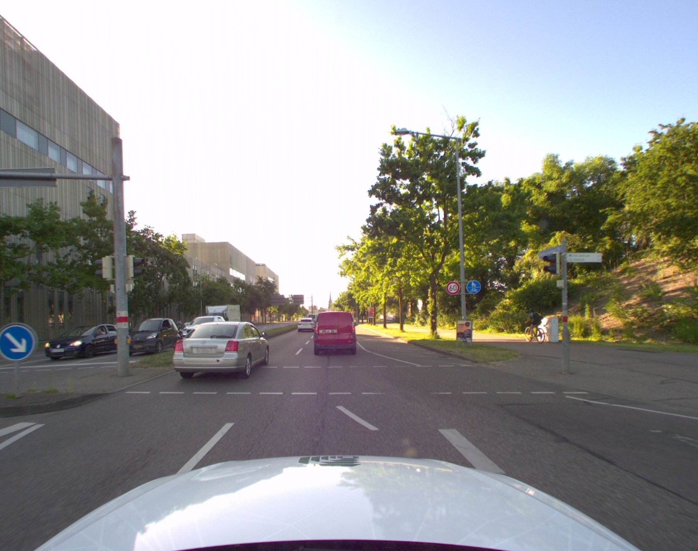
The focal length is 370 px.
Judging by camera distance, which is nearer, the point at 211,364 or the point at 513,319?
the point at 211,364

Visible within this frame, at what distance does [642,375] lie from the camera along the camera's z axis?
9.30m

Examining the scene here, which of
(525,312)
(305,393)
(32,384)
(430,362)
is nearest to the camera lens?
(305,393)

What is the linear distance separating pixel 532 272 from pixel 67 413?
35254mm

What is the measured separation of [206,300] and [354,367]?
175 ft

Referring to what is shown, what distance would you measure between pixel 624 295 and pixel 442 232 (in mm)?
9123

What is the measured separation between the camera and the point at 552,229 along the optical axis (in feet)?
113

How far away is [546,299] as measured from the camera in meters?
25.4

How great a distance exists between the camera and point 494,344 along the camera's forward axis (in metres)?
17.6

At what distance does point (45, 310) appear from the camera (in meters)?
32.4

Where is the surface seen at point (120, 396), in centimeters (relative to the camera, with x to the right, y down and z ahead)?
(-456, 238, 680)

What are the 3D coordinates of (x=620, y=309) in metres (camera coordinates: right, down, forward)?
(13.01, 1.71, 18.65)

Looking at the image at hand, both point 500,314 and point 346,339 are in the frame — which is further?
point 500,314

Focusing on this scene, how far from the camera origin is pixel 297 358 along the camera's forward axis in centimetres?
1386

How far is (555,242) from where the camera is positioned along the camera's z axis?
1126 inches

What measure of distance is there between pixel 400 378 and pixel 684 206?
57.0 feet

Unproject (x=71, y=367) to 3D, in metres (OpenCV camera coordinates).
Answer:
(-9.46, 3.06, 11.63)

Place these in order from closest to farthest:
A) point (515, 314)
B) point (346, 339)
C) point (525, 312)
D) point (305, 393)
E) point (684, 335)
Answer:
point (305, 393)
point (346, 339)
point (684, 335)
point (525, 312)
point (515, 314)

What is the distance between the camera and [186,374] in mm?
7757

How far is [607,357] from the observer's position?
39.9ft

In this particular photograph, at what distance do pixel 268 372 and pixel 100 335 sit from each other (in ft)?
33.7

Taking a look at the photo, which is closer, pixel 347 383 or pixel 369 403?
pixel 369 403

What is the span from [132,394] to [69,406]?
1.30 meters
